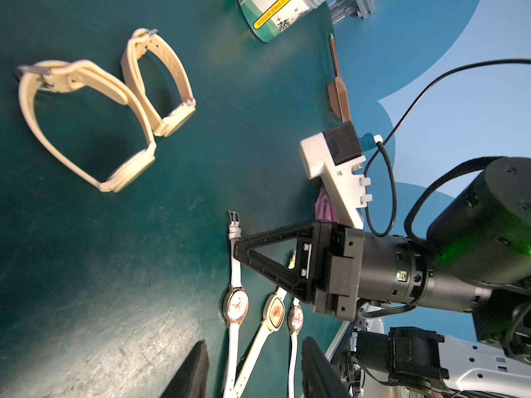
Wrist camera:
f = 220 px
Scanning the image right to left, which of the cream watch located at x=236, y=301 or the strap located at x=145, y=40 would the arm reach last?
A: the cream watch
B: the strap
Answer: B
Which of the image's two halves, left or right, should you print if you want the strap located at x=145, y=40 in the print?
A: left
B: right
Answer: A
